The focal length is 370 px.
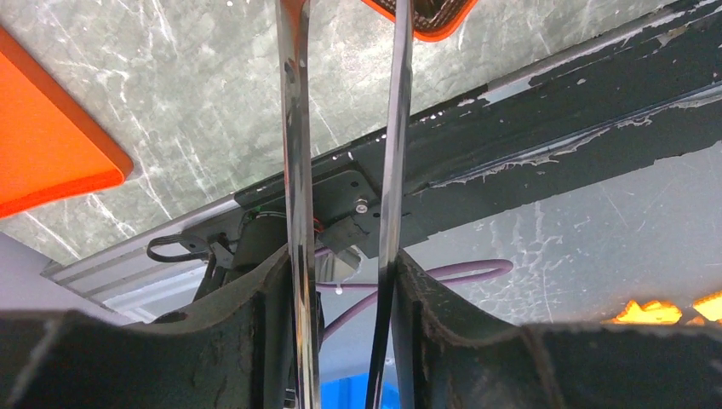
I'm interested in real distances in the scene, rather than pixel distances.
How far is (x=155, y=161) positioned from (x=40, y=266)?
9.71 inches

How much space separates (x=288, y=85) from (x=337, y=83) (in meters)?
0.143

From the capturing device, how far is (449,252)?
0.368 meters

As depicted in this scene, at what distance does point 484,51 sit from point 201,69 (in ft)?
0.605

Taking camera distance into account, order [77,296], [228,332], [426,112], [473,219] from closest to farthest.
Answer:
[228,332], [426,112], [473,219], [77,296]

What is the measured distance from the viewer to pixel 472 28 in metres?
0.220

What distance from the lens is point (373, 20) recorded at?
218 mm

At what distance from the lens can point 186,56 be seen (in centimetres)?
23.7

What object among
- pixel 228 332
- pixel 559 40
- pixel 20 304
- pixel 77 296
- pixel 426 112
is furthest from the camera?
pixel 77 296

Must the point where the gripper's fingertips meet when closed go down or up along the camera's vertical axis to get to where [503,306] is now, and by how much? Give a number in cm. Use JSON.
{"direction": "down", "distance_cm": 10.2}

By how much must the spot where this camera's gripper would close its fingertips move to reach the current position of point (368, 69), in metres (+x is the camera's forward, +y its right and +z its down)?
(0.091, 0.011, -0.107)

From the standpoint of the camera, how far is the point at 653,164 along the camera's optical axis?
283 mm

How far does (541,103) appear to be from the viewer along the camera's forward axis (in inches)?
9.92

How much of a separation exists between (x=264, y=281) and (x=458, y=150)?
217 mm

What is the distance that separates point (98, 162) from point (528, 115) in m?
0.338

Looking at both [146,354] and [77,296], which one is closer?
[146,354]

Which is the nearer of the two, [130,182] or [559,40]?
[559,40]

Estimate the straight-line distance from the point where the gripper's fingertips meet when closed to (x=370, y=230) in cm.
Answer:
19.4

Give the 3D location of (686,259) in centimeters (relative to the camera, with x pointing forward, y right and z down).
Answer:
(36.7, 33.0, 5.3)

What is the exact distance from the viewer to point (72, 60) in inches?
9.46

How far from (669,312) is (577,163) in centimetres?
29.2

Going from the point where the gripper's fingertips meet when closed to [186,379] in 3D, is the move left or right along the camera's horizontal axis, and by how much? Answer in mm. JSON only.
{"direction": "left", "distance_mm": 19}

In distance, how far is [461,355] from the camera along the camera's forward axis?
1.80 inches

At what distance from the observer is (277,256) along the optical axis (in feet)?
0.417

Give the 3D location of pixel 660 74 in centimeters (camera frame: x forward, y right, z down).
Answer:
(23.5, 19.4, -8.5)

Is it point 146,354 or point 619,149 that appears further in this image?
point 619,149

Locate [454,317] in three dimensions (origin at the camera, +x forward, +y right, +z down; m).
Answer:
(0.077, 0.020, 0.023)
